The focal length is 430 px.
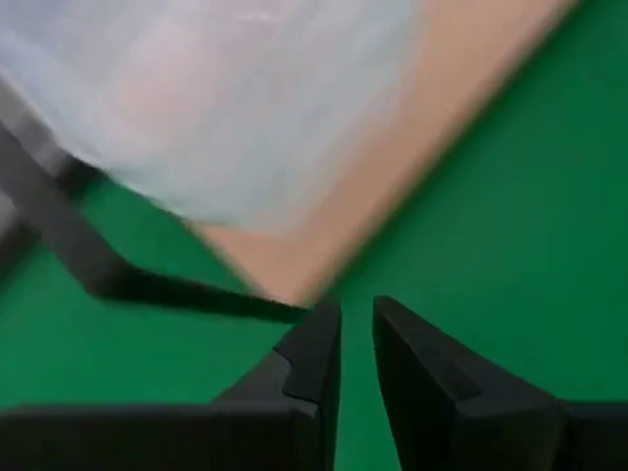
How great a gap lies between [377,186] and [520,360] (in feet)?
0.40

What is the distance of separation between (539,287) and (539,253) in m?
0.02

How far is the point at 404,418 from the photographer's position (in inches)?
3.05

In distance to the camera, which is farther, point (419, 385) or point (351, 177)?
point (351, 177)

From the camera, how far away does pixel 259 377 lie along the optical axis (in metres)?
0.06

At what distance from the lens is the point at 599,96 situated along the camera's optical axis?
0.830 feet

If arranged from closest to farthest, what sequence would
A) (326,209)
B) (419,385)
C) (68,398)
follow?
(419,385)
(326,209)
(68,398)

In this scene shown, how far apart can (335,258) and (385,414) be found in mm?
93

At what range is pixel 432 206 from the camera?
0.26 m

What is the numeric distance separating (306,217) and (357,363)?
0.297 feet

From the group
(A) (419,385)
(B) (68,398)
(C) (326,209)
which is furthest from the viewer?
(B) (68,398)

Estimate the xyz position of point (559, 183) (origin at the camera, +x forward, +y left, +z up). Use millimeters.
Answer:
(246, -144, 30)

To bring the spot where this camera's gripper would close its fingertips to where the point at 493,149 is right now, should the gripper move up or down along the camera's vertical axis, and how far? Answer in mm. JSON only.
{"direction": "up", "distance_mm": 73}

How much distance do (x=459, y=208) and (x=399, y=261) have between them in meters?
0.05

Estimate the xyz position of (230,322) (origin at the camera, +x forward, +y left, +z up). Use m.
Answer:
(0.270, 0.053, -0.056)

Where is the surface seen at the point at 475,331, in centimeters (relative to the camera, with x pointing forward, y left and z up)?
(23.6, -9.1, -5.4)

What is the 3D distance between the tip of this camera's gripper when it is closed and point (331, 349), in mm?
37

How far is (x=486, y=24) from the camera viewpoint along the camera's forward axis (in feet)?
0.79

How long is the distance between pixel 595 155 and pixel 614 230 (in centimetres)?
4.6

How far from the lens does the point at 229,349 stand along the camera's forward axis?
0.27 m

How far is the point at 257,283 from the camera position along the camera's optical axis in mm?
226

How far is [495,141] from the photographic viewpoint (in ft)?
0.85

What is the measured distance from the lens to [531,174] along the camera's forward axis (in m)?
0.25

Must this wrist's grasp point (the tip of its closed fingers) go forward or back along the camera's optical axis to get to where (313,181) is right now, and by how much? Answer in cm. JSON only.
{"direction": "forward", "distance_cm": 11.6}

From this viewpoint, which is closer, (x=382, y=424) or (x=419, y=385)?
(x=419, y=385)

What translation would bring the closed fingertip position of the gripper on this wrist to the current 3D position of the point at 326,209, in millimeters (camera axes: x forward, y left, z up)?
(115, 4, 33)

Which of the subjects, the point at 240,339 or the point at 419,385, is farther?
the point at 240,339
